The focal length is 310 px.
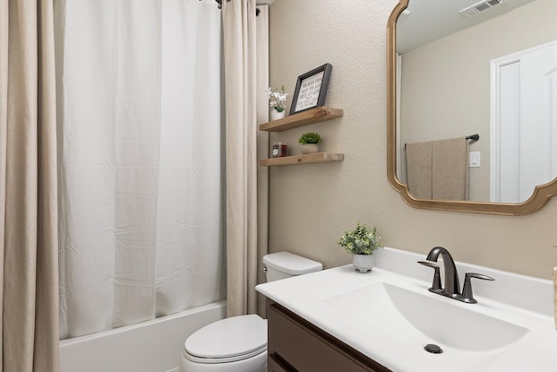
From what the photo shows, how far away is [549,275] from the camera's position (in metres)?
0.89

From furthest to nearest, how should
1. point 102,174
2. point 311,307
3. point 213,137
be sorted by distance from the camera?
point 213,137, point 102,174, point 311,307

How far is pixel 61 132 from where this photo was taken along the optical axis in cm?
155

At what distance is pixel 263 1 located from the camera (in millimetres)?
2073

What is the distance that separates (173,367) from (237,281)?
0.63 metres

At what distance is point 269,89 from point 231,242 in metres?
1.03

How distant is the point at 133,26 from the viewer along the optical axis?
5.63 feet

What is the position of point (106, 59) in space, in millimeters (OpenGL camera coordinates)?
(-905, 663, -1655)

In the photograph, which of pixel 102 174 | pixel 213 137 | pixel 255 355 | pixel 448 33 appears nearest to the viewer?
pixel 448 33

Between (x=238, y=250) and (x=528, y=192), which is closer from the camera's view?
(x=528, y=192)

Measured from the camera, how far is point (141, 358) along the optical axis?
1.78 m

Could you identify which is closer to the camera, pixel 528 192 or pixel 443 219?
pixel 528 192

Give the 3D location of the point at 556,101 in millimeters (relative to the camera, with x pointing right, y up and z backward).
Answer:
(777, 235, -871)

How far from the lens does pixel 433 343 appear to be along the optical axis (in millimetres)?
937

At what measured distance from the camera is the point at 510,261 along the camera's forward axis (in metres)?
0.96

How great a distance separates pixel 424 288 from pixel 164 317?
4.87 ft

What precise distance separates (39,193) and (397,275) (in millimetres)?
1622

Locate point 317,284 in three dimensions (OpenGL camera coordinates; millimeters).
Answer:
(141, -357, -1136)

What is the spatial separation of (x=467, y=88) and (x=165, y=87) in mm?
1522

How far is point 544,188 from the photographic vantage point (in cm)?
88

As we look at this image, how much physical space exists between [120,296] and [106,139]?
86 cm

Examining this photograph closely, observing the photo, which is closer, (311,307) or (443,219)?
(311,307)

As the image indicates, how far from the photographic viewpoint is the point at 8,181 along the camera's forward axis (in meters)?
1.38
